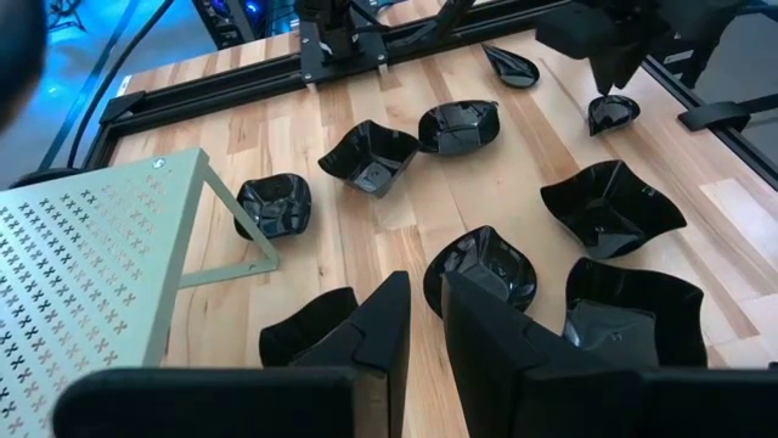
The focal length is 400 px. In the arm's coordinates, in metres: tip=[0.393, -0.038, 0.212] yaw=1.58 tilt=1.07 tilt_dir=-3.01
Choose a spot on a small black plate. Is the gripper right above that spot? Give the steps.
Small black plate: at (460, 123)
Where the gripper would land: below the picture
Gap right in the picture ≈ 0.026 m
Gap up in the picture ≈ 0.322 m
Picture right, in the arm's axes = (cos(yaw), sin(yaw)) = (cos(1.58), sin(1.58)) = (-0.009, 1.000)
Picture up, in the arm's axes = (-sin(yaw), cos(yaw)) = (-1.000, -0.009)
Move = gap right × picture right + gap up × picture up = 0.026 × (-0.009, 1.000) + 0.322 × (-1.000, -0.009) = (-0.322, 0.023) m
Target = tip + move = (0.393, -0.038) + (-0.322, 0.023) = (0.071, -0.015) m
Distance to move = √((-0.322)² + 0.023²) = 0.323 m
Lined up (within 0.02 m)? 0.323 ≥ 0.02, so no
